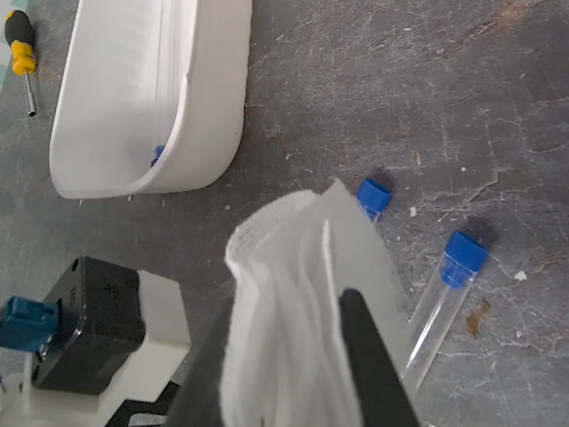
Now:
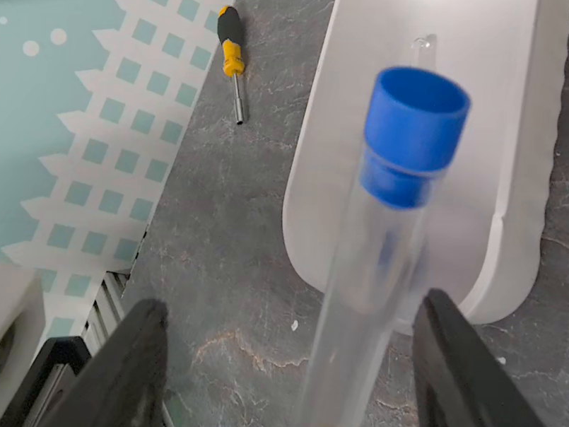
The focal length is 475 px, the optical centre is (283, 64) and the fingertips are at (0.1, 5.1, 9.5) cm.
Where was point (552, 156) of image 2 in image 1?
[248, 45]
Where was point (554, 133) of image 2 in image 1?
[247, 29]
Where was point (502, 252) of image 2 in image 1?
[190, 102]
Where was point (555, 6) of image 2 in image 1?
out of view
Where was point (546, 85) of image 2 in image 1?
out of view
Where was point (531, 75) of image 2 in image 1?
out of view
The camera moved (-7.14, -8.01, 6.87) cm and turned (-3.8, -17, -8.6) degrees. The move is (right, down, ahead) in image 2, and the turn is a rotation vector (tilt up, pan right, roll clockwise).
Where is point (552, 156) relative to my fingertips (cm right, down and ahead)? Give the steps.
In image 1: (248, 45)
Lens distortion: small
With the camera's turn undone = (248, 45) rotated by (3.8, 17, 8.6) degrees = (396, 18)
Shift in x = 396 - 552 = -156 px
Pixels from centre = 396 - 283 = 113 px
Depth = (focal length × move right - pixels from centre × move ahead) / shift = (475 × (-7.14) - 113 × 6.87) / (-156) = (-3391.5 - 776.31) / (-156) = -4167.81 / (-156) = 26.7 cm
Right of the camera ≈ 15.1 cm
Down from the camera ≈ 4.8 cm
From the fingertips = (right, down, depth) - fingertips = (15.1, 4.8, 26.7) - (0.1, 5.1, 9.5) = (15.0, -0.3, 17.2) cm
Between the fingers? no
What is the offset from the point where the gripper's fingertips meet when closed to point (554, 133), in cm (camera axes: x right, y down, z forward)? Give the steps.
In image 1: (247, 29)
Lens distortion: small
With the camera's turn undone = (247, 29) rotated by (3.8, 17, 8.6) degrees = (398, 1)
Shift in x = 398 - 554 = -156 px
Pixels from centre = 398 - 283 = 115 px
Depth = (focal length × move right - pixels from centre × move ahead) / shift = (475 × (-7.14) - 115 × 6.87) / (-156) = (-3391.5 - 790.05) / (-156) = -4181.55 / (-156) = 26.8 cm
Right of the camera ≈ 15.3 cm
Down from the camera ≈ 3.7 cm
From the fingertips = (right, down, depth) - fingertips = (15.3, 3.7, 26.8) - (0.1, 5.1, 9.5) = (15.2, -1.4, 17.3) cm
Between the fingers? no
